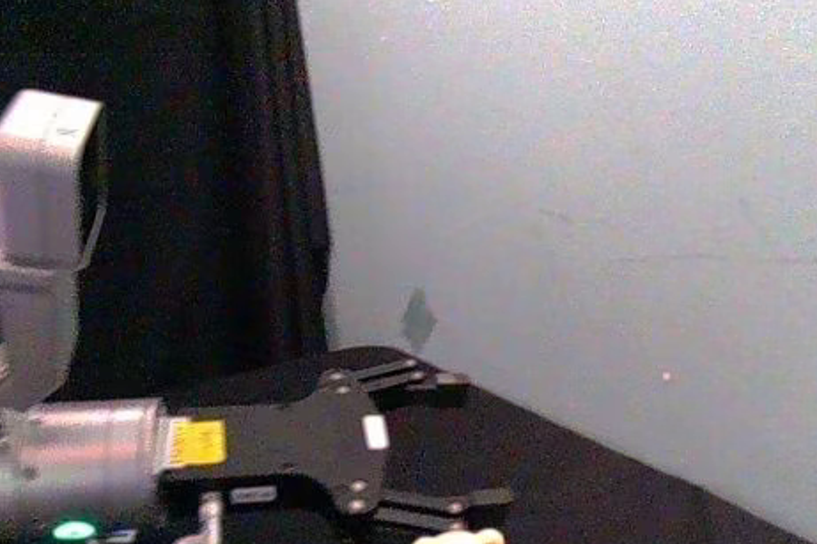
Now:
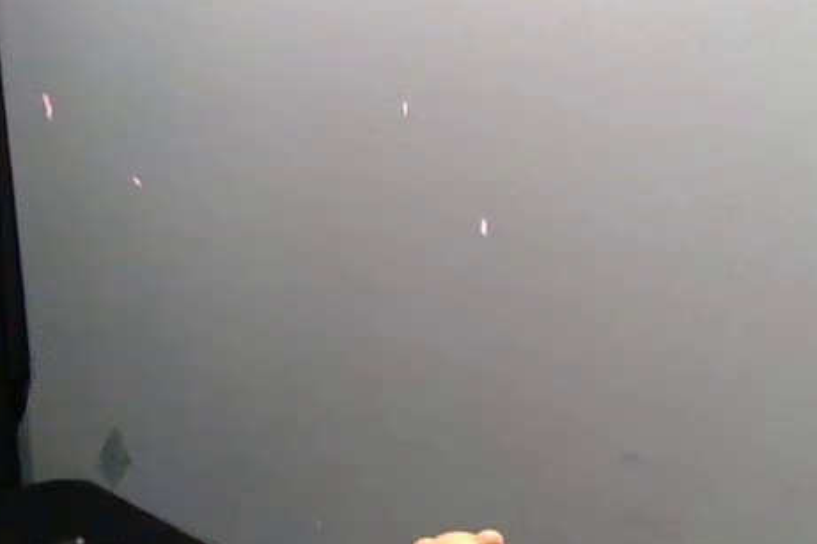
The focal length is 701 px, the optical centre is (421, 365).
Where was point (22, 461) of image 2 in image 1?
[327, 328]
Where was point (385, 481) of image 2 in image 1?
[766, 311]
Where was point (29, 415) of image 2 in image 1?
[332, 286]
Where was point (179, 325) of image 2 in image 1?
[484, 156]
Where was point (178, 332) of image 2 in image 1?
[482, 165]
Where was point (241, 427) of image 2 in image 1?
[562, 267]
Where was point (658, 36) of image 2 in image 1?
out of view
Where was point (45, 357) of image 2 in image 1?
[343, 222]
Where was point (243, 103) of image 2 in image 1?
out of view
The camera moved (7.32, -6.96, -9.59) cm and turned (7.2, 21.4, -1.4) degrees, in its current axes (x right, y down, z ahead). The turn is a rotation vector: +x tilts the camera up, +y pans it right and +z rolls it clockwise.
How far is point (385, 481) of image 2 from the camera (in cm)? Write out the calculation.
Match in image 1: (766, 311)
Lens distortion: small
Corrected for the turn = (766, 311) rotated by (-7.2, -21.4, 1.4) degrees = (480, 406)
Parallax in x = 480 - 385 = 95 px
Pixels from centre = 480 - 421 = 59 px
Depth = (focal length * move right - pixels from centre * move ahead) / parallax = (701 * 7.32 - 59 * (-9.59)) / 95 = (5131.32 - (-565.81)) / 95 = 5697.13 / 95 = 60.0 cm
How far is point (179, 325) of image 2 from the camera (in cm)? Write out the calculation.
Match in image 1: (484, 156)
Lens distortion: small
Corrected for the turn = (484, 156) rotated by (-7.2, -21.4, 1.4) degrees = (222, 243)
Parallax in y = 243 - 325 = -82 px
Pixels from centre = 243 - 365 = -122 px
Depth = (focal length * move down - pixels from centre * move ahead) / parallax = (701 * (-6.96) - (-122) * (-9.59)) / (-82) = (-4878.96 - 1169.98) / (-82) = -6048.94 / (-82) = 73.8 cm
